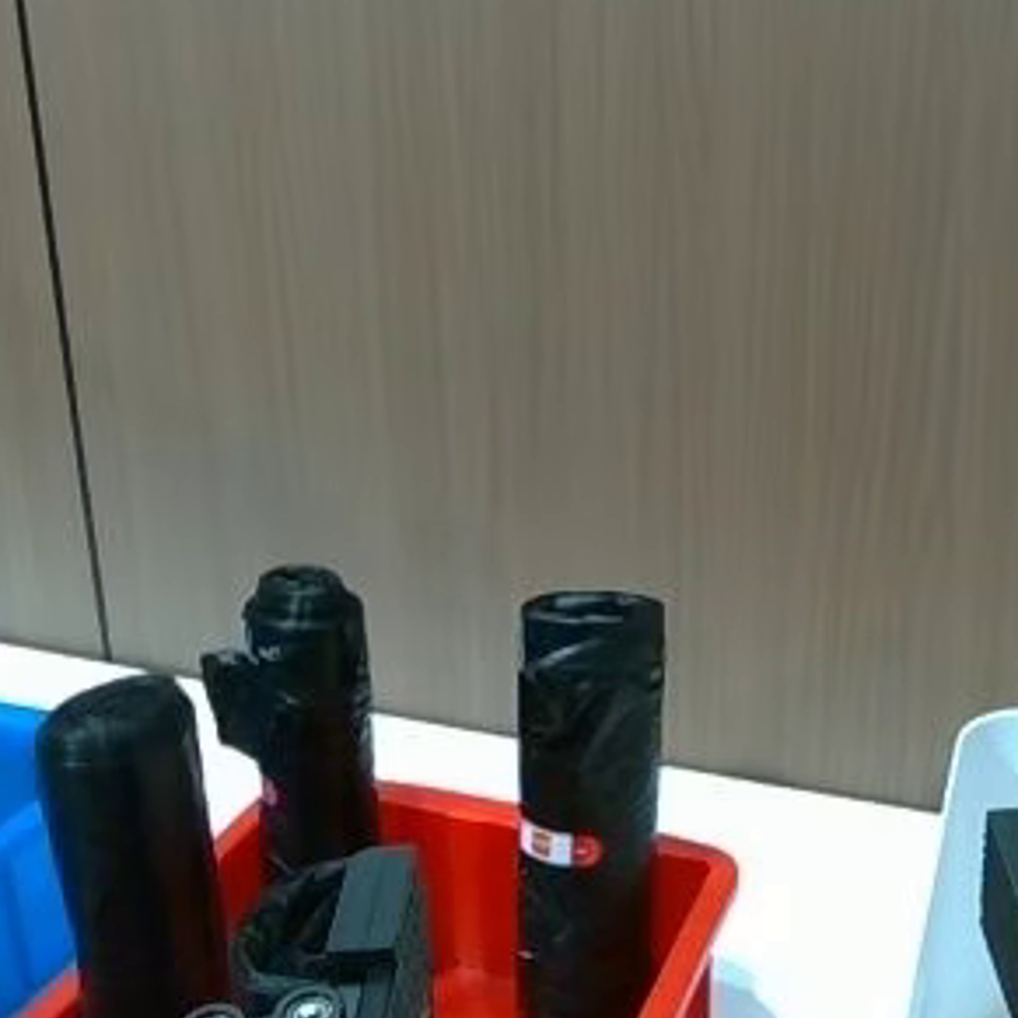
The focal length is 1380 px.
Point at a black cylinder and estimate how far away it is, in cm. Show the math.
Position in the image: (589, 683)
Edges: (522, 843), (652, 843)
Size in the image = 652 − 522 = 130 px
True size ≈ 4.1 cm
Distance = focal length × true size ÷ size in the image = 1380 × 4.1 ÷ 130 = 43.5 cm
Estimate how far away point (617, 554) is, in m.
0.627
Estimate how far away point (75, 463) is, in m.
0.708
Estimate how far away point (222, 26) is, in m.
0.611
